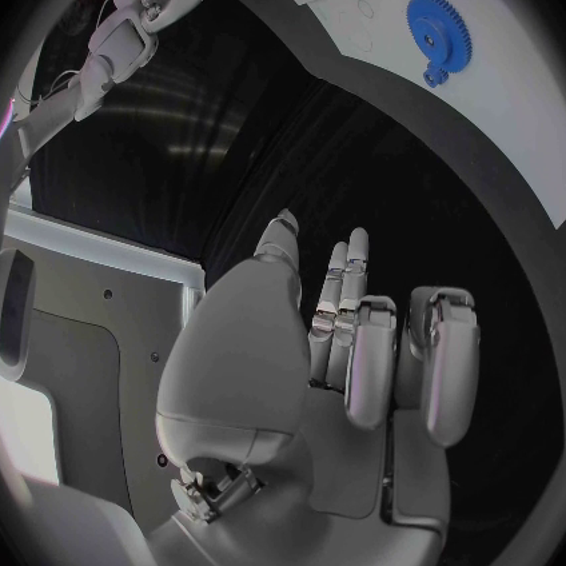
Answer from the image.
sensor-to-surface at (254,139) distance:
36.8 inches
how much farther the surface at (230,122) is than the surface at (417,268):
20.2 inches
depth of the surface at (317,134):
25.3 inches
more distant of the surface at (174,268) / the surface at (243,166):
the surface at (174,268)
the surface at (255,162) distance from viewpoint:
41.1 inches
point-to-point distance the surface at (317,134)–the surface at (254,139):
18.3 inches
real distance the surface at (174,268) to the surface at (417,268):
74.6 inches
